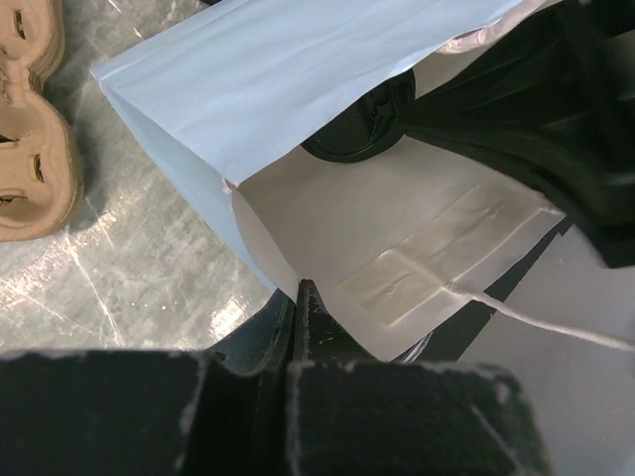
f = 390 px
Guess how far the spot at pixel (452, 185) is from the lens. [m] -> About 0.238 metres from the camera.
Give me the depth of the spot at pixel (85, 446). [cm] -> Depth: 3.0 centimetres.
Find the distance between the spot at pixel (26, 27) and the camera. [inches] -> It's 10.3 inches away.
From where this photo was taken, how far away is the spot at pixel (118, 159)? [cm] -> Looks like 33.5 centimetres.
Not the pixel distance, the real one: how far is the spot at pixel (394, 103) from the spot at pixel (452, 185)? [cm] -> 6.8 centimetres
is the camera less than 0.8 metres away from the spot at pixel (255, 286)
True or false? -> True.
